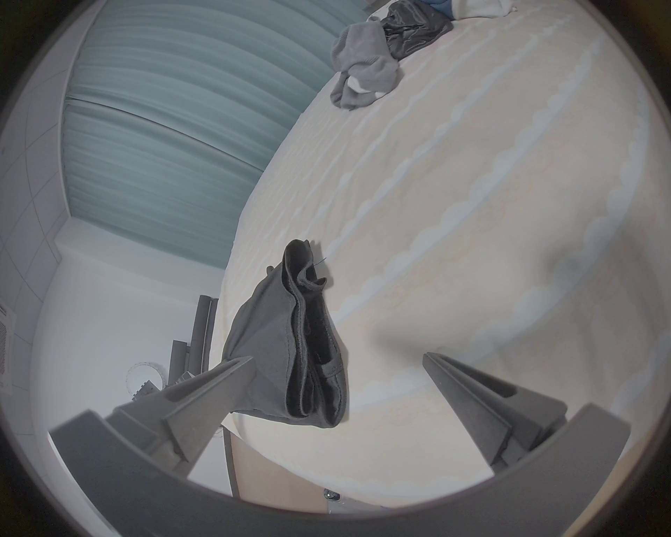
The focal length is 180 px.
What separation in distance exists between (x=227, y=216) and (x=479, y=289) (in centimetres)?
209.4

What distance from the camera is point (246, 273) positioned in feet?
1.665

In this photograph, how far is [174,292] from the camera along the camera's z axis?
1883mm

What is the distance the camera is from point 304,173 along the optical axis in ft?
1.217

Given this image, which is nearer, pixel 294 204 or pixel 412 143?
pixel 412 143

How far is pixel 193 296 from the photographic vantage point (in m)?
2.009

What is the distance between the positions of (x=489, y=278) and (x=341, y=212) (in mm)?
168

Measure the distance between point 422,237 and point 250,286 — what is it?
42.1cm

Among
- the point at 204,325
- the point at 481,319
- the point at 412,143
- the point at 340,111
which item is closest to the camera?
the point at 481,319

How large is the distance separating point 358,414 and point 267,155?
5.524ft

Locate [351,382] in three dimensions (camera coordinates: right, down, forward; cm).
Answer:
(1.3, 9.1, 13.2)

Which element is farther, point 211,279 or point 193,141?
point 211,279

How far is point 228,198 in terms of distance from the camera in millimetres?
1538

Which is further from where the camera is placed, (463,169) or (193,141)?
(193,141)

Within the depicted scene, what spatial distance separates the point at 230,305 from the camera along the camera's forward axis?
1.907 feet

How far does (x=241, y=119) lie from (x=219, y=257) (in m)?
1.698

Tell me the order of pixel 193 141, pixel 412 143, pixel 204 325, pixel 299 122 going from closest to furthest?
pixel 412 143
pixel 299 122
pixel 193 141
pixel 204 325

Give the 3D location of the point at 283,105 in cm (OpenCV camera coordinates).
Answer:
(-37.3, -119.0, 101.5)

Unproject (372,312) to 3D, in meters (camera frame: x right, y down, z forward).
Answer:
(0.029, 0.034, 0.140)

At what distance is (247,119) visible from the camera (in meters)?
1.039

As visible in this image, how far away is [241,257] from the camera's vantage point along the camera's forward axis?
0.672 meters

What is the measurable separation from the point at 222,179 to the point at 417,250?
183.4cm

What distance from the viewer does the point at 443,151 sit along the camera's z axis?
123 millimetres
